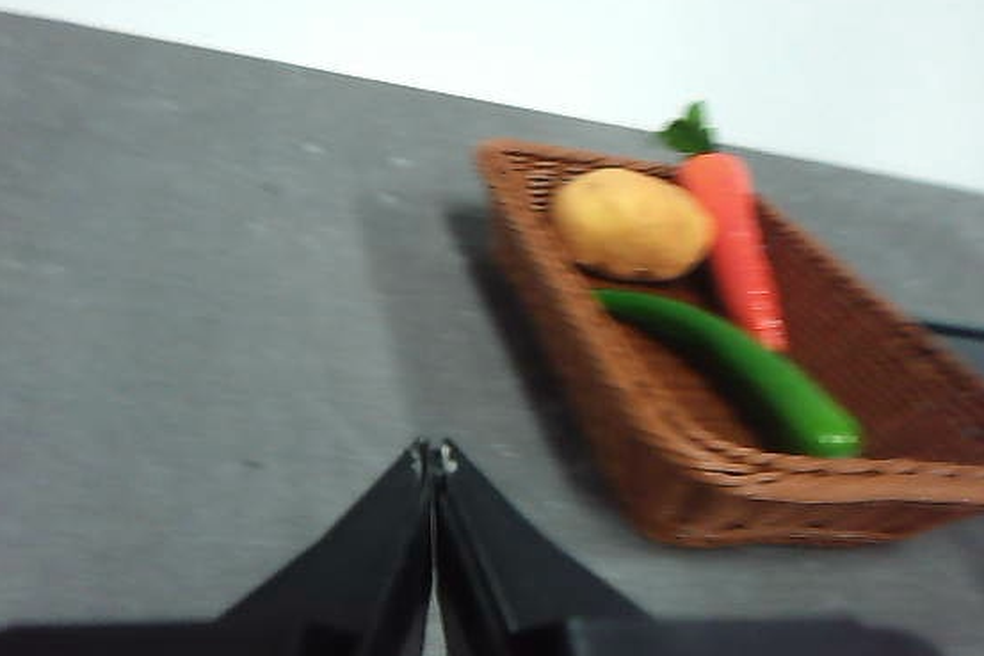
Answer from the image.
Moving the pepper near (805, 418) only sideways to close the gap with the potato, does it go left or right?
Left.
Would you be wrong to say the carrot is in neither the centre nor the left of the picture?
No.
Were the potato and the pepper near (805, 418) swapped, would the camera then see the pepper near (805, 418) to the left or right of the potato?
Left.
